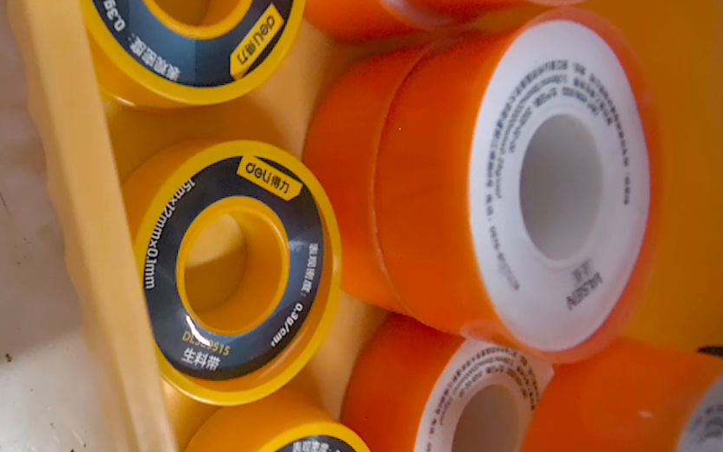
true distance point (269, 3) to point (110, 293) (inches) = 3.1
more remote of point (110, 293) and point (269, 3) = point (269, 3)
point (538, 115) camera range (inches) = 5.5
closest to lens, point (321, 153) or point (136, 308) = point (136, 308)
